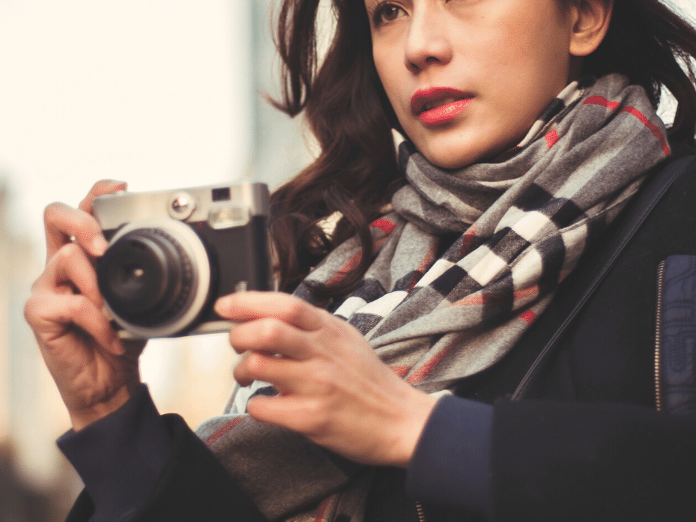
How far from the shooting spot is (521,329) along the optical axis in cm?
115

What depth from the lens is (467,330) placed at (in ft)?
3.76

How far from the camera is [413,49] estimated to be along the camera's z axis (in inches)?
51.8

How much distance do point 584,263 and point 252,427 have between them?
0.47m

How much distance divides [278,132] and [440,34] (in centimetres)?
147

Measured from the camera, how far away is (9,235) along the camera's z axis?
49.9m

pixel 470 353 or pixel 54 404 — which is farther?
pixel 54 404

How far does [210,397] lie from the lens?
57701 millimetres

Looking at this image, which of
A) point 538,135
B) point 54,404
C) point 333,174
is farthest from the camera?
point 54,404

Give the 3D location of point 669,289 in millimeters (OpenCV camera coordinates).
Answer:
(358, 32, 1085)

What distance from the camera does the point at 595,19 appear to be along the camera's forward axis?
1.43 m

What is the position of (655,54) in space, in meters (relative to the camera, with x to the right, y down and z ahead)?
(0.46, -0.31, 1.47)

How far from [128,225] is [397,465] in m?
0.40

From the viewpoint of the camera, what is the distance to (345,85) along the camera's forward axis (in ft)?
5.46

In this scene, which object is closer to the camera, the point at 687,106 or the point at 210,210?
the point at 210,210

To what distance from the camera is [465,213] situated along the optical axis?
52.0 inches

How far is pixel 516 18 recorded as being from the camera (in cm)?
130

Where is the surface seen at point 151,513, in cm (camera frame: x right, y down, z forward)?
(-22, 29, 109)

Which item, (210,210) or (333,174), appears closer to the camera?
(210,210)

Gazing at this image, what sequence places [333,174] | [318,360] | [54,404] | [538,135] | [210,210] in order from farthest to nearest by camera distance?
[54,404]
[333,174]
[538,135]
[210,210]
[318,360]

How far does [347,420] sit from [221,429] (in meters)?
0.39

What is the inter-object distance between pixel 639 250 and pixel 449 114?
1.07 feet

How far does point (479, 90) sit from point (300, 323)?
54 centimetres
